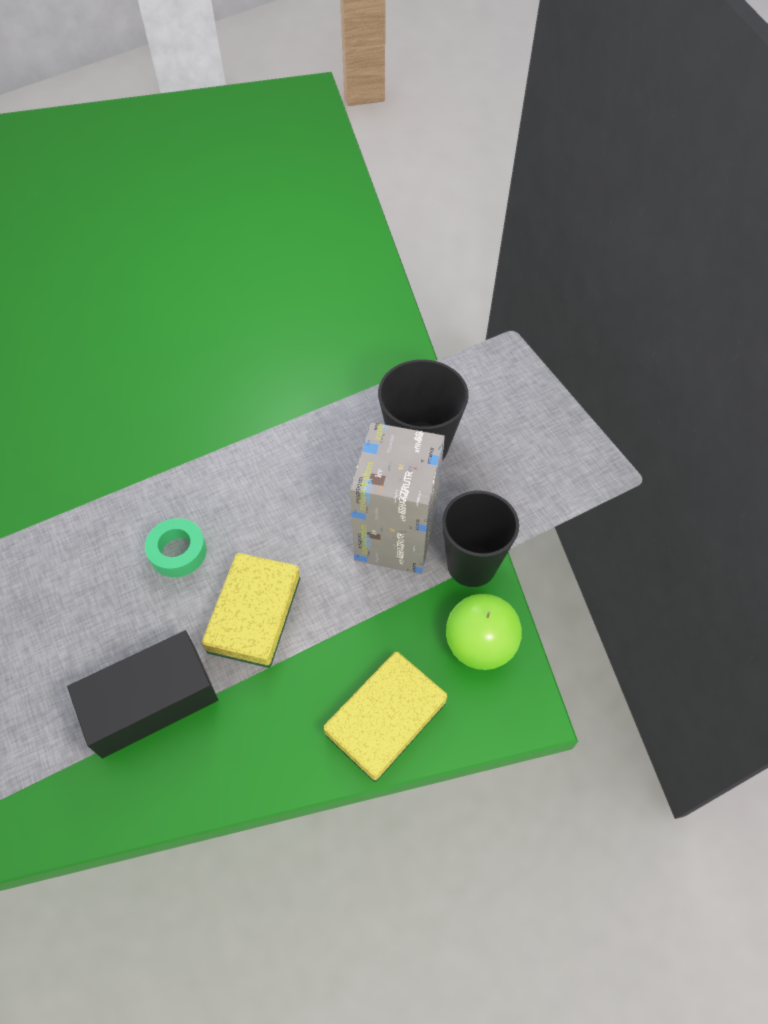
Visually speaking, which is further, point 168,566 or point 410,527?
point 168,566

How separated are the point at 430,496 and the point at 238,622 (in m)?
0.212

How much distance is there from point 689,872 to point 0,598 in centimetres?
115.8

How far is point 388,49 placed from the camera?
2.645 meters

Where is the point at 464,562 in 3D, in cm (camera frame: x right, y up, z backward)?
(7.3, -4.6, -70.2)

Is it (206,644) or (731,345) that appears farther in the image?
(731,345)

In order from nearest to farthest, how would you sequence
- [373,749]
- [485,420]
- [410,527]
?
[373,749], [410,527], [485,420]

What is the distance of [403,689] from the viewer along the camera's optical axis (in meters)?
0.676

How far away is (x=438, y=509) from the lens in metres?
0.801

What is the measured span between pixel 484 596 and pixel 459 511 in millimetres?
86

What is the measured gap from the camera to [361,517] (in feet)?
2.279

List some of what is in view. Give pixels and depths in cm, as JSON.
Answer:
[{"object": "box", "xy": [395, 496], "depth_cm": 65.6}, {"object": "sponge", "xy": [252, 610], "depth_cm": 71.3}]

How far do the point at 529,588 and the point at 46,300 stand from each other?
1.026 m

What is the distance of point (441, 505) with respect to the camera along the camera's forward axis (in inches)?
31.65

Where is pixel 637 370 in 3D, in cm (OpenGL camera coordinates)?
(37.7, 21.0, -115.4)

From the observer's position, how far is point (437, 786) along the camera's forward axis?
4.485ft

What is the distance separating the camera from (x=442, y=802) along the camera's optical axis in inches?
53.26

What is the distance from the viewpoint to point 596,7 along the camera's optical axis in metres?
1.065
